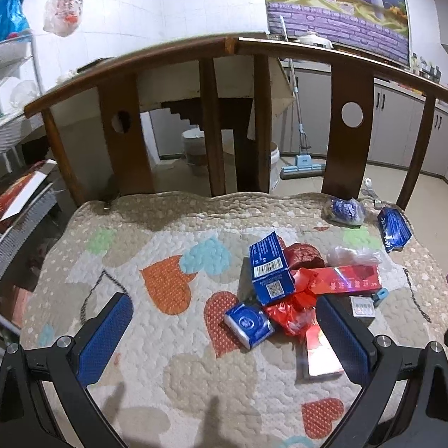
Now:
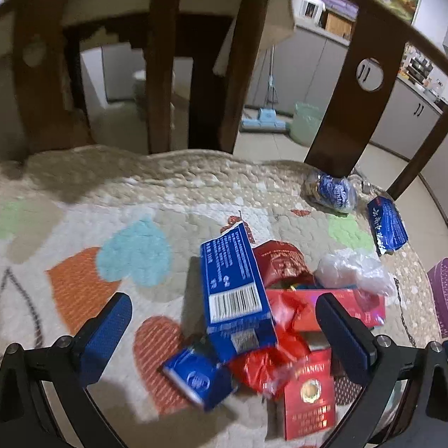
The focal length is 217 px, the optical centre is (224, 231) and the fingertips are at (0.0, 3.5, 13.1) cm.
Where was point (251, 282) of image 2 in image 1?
[277, 257]
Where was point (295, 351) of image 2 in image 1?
[310, 302]
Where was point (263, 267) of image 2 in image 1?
[289, 256]
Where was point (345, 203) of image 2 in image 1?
[354, 217]
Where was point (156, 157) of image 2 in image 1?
[217, 198]
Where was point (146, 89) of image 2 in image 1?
[205, 152]
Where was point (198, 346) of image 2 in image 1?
[247, 302]
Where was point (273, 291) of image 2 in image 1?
[295, 270]
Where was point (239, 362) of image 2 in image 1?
[272, 306]
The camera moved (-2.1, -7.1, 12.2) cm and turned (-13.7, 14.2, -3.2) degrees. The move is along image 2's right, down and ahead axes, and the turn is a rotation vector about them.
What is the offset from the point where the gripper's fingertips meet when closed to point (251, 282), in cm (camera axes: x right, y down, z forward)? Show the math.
Same point in image 1: (277, 257)
Lens distortion: small
With the camera's turn undone = (277, 257) rotated by (13.7, -14.2, 3.2) degrees = (222, 206)
Parallax in y = 206 - 282 = -76 px
Pixels from centre = 206 - 231 = -25 px
Depth = (focal length × move down - pixels from centre × move ahead) / parallax = (217 × (-7.1) - (-25) × 12.2) / (-76) = (-1540.7 - (-305)) / (-76) = -1235.7 / (-76) = 16.3 cm
Right of the camera = (x - centre x) × depth / focal length = (251 - 224) × 16.3 / 217 = 2.0 cm
Down from the camera = (y - centre y) × depth / focal length = (282 - 231) × 16.3 / 217 = 3.8 cm
Offset = (right, down, depth) - fingertips = (2.0, 3.8, 16.3) - (0.0, 3.5, 13.1) = (2.0, 0.3, 3.2) cm
Between the fingers? no
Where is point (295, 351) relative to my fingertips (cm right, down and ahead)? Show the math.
Same point in image 1: (310, 302)
Lens distortion: too large to triangulate
Depth by eye ≈ 15.4 cm
Right of the camera ≈ 5.9 cm
Down from the camera ≈ 10.0 cm
Offset = (right, down, depth) - fingertips = (5.9, 10.0, 15.4) - (0.0, 3.5, 13.1) = (5.9, 6.5, 2.3) cm
Between the fingers? no
